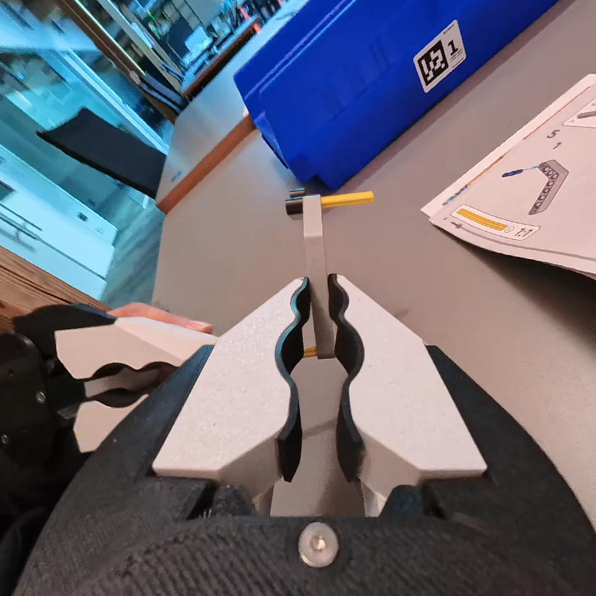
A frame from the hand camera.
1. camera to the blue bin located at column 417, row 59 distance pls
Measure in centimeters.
Approximately 26.6 centimeters.
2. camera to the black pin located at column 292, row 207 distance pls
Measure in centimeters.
Approximately 15.5 centimeters.
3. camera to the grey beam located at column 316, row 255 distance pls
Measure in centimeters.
Approximately 13.9 centimeters.
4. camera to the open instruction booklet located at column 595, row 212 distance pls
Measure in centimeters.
Approximately 12.8 centimeters.
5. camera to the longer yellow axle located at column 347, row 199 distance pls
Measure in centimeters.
Approximately 15.3 centimeters.
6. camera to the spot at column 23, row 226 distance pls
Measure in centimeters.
Approximately 377.5 centimeters.
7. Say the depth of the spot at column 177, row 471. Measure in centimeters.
Approximately 6.4 centimeters.
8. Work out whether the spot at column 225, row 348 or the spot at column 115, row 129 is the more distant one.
The spot at column 115, row 129.
